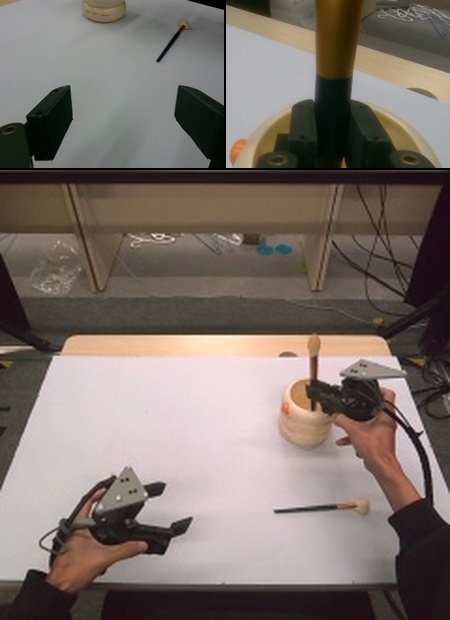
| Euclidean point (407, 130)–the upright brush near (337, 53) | 7.4 centimeters. |
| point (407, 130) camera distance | 13.4 centimeters. |
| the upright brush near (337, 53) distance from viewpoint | 7.8 centimeters. |
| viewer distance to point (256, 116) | 27.0 centimeters. |
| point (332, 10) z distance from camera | 7.2 centimeters. |
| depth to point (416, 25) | 202.1 centimeters. |
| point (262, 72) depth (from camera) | 33.8 centimeters. |
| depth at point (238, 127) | 25.5 centimeters. |
